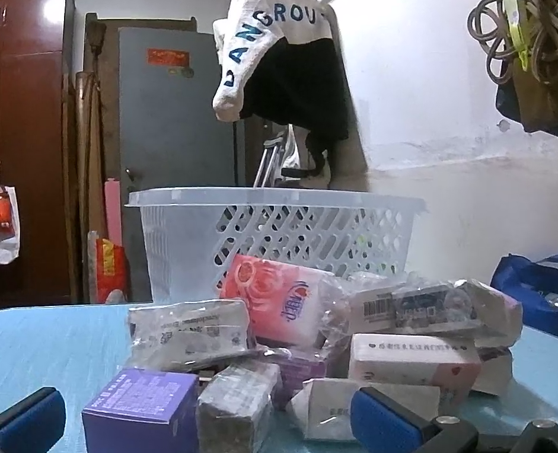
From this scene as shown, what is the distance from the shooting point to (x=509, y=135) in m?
0.90

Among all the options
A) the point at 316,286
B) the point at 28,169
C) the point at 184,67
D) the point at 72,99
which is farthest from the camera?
the point at 184,67

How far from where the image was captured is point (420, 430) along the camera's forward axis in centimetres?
9.8

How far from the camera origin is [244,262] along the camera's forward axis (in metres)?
0.32

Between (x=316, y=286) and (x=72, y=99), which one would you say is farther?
(x=72, y=99)

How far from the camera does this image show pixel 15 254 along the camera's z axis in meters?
2.08

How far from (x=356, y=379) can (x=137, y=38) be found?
2.95 metres

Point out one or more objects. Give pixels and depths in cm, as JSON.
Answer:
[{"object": "purple box", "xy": [139, 431], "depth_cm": 14.7}, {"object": "grey door", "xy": [178, 120], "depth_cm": 278.8}, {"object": "grey wrapped pack", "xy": [237, 425], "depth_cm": 16.6}, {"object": "light blue table", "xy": [29, 351], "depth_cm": 31.4}, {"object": "white plastic basket", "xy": [279, 238], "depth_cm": 37.5}]

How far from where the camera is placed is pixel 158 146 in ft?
9.03

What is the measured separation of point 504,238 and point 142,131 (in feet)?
7.68

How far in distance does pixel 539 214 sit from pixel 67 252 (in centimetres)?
225.8

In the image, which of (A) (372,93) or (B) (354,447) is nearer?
(B) (354,447)

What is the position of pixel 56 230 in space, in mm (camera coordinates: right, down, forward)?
(-1223, -1, 2237)

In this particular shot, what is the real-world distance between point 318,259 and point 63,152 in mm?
2257

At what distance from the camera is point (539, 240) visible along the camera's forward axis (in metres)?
0.82

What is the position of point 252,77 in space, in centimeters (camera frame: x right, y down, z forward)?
(-7.4, -48.9, 139.6)

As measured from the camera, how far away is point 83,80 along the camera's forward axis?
2.63m

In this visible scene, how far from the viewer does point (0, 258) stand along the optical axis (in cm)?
204.7
